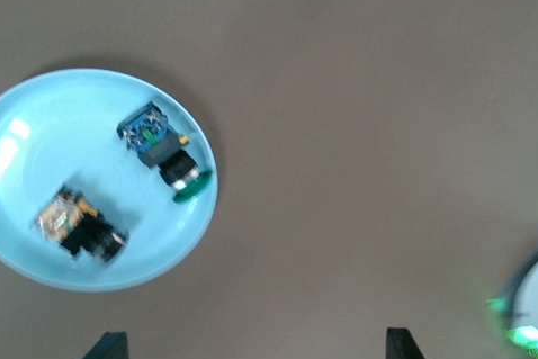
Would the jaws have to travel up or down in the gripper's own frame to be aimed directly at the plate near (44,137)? It's up in the gripper's frame.
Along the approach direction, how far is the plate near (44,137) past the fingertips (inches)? Estimated 6.8 inches.
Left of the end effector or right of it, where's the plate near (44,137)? That's left.
